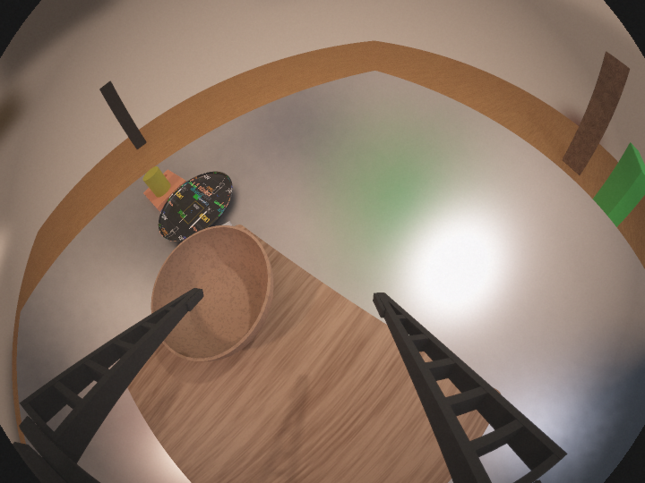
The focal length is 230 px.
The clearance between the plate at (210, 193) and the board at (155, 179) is 6 millimeters.
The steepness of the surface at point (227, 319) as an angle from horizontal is 0 deg.
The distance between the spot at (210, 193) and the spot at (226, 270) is 149 millimeters.
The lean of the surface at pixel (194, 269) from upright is 39 deg.
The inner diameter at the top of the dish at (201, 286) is 130 millimeters.
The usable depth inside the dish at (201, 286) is 40 millimeters.
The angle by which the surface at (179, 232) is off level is 1 deg.
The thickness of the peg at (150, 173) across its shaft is 35 millimeters.
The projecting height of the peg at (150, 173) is 44 millimeters.
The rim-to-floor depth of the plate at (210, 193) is 8 millimeters.
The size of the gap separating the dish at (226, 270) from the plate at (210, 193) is 46 millimeters.
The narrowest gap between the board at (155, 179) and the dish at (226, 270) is 171 millimeters.
